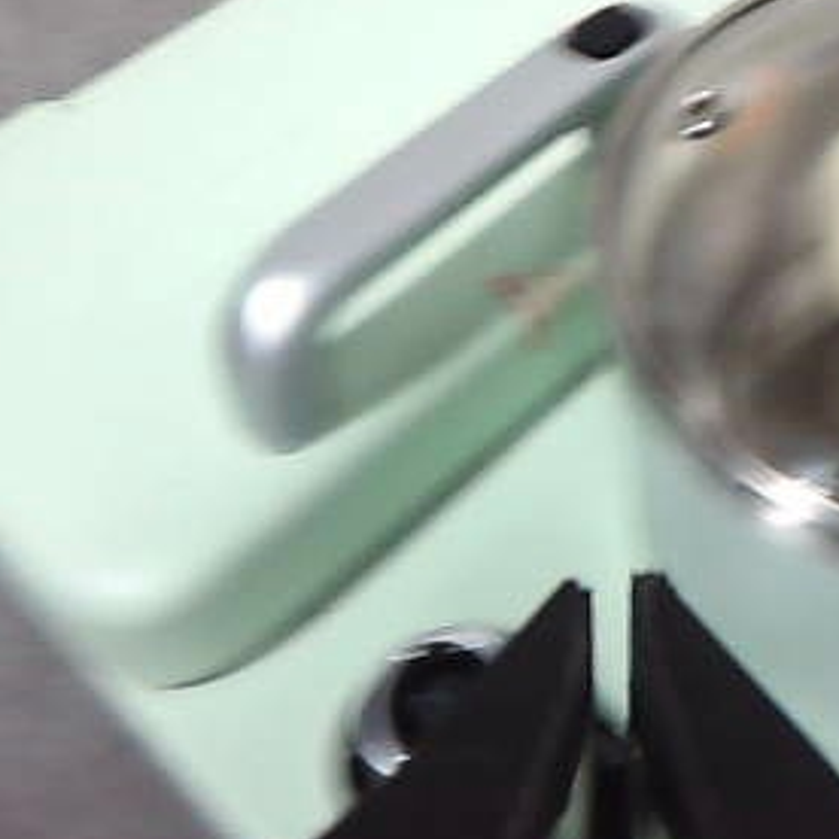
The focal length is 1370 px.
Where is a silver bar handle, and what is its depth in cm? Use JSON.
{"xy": [563, 86], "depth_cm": 31.4}
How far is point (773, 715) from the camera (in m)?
0.09
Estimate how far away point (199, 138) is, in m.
0.37
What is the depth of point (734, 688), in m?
0.10
